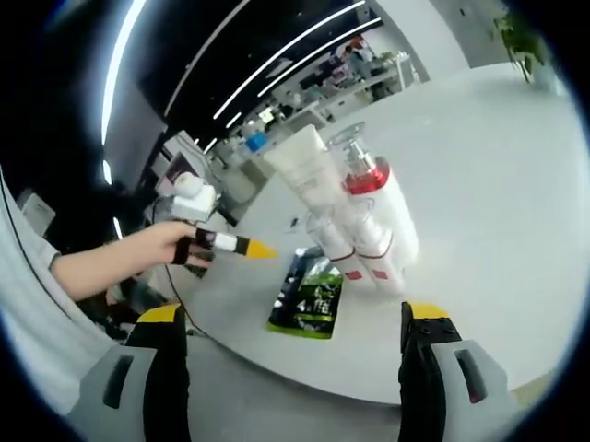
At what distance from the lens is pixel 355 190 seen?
0.16 metres

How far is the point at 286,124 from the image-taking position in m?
2.01

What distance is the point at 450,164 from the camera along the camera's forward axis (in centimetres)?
24.8

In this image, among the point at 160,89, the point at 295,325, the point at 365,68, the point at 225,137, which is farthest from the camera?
the point at 225,137

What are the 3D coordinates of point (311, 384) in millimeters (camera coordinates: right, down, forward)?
(21, 183, 162)

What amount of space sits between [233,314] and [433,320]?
368 mm

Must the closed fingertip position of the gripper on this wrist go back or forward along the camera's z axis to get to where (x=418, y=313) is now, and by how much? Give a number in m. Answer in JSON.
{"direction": "back", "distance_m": 0.055}

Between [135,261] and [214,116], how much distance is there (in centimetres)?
503.8

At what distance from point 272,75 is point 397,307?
5.03m

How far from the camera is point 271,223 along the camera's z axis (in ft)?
1.81

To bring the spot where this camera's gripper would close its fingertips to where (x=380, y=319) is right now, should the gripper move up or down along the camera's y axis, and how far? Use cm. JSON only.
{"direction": "down", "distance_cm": 5.1}

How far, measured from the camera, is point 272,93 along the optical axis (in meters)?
3.94

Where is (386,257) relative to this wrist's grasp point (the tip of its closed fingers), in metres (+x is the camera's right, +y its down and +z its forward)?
(0.066, -0.026, 0.017)

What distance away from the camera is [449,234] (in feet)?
0.60

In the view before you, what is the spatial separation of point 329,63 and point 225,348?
16.927 feet

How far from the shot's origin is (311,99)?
144.88 inches

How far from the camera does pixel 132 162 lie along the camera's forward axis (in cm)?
61.2

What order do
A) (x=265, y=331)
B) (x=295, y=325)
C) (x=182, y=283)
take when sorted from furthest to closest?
(x=182, y=283) > (x=265, y=331) > (x=295, y=325)

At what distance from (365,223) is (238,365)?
289mm

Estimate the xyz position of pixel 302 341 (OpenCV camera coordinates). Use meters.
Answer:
(0.014, 0.154, 0.217)

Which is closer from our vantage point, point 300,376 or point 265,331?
point 300,376

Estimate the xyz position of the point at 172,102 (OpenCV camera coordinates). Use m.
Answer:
(-2.273, -2.270, 2.695)

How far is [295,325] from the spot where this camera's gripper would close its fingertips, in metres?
0.14

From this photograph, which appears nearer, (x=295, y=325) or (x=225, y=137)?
(x=295, y=325)

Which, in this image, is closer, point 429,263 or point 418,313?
point 418,313

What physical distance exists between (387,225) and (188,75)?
12.180ft

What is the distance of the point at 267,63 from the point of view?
11.390 ft
